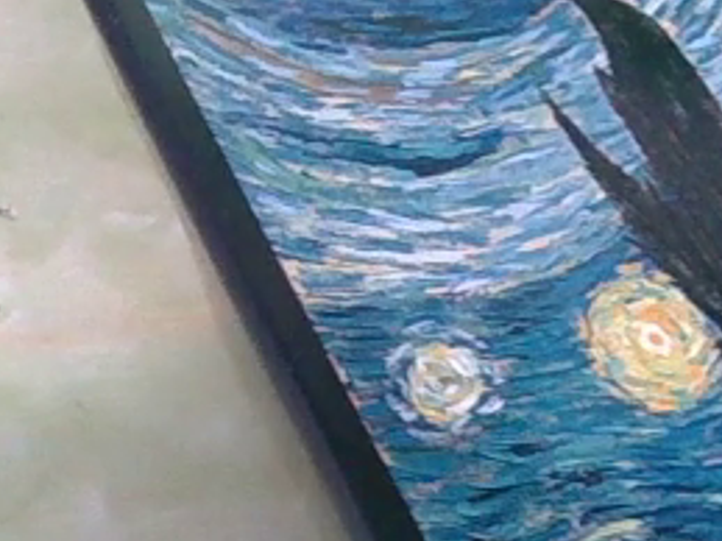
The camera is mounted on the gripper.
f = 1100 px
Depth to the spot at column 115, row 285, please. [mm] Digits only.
209
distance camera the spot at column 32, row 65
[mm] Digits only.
234
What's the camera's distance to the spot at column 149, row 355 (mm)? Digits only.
202
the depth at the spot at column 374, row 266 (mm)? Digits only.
112
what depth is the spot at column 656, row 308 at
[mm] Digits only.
108
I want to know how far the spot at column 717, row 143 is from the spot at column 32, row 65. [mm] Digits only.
155
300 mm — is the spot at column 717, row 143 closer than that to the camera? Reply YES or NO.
YES
